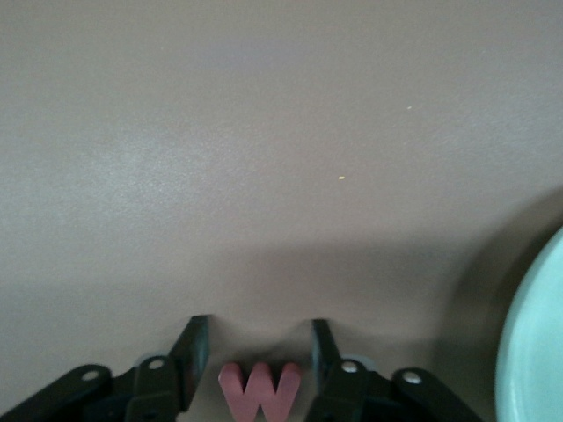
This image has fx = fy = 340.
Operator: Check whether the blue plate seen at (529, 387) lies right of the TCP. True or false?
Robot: true
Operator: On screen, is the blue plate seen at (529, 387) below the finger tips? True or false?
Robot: true
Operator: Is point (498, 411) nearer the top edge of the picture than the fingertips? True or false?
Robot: false
